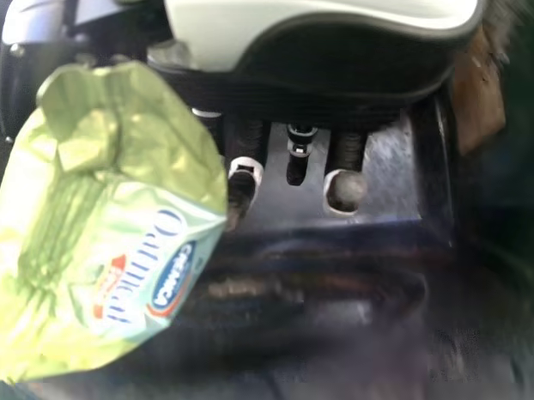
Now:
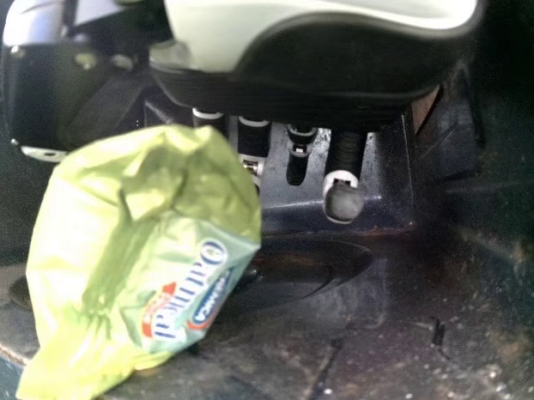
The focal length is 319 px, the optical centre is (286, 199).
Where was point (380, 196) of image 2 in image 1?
[420, 216]
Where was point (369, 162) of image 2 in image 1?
[408, 181]
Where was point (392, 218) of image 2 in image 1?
[432, 238]
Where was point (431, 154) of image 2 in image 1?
[483, 179]
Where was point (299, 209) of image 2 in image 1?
[336, 229]
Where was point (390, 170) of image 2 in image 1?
[429, 189]
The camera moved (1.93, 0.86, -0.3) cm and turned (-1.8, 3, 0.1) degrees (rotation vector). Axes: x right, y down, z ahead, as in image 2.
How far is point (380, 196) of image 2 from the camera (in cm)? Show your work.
In image 1: (420, 216)
Lens distortion: too large to triangulate
Depth ≈ 27.6 cm
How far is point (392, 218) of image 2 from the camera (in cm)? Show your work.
In image 1: (432, 238)
Lens distortion: too large to triangulate
Depth ≈ 25.9 cm
